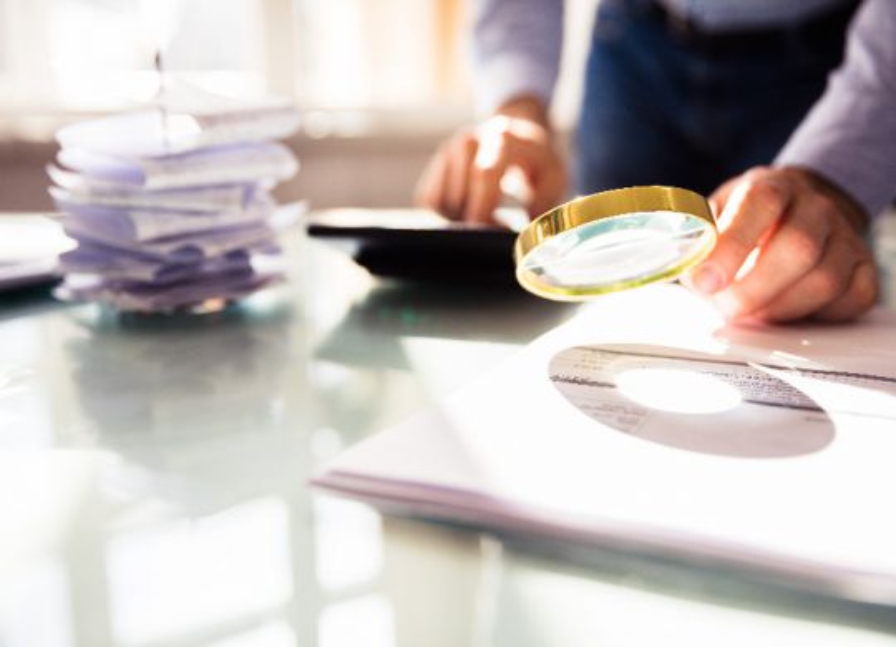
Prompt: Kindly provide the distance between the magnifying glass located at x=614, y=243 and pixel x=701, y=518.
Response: 18.5 cm

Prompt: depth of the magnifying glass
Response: 61.2 cm

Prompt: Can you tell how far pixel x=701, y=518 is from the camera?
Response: 45.8 cm

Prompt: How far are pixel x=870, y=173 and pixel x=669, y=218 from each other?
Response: 22.4 cm

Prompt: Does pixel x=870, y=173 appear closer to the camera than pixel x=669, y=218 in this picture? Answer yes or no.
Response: No

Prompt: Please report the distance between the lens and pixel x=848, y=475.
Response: 48.5 cm

